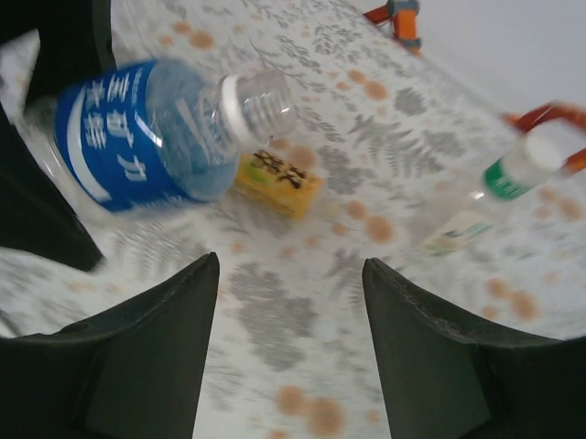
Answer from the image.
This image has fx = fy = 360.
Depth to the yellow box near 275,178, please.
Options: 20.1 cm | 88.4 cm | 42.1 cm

42.1 cm

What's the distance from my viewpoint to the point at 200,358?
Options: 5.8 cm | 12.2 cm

12.2 cm

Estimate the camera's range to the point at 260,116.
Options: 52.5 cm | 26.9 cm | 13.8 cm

13.8 cm

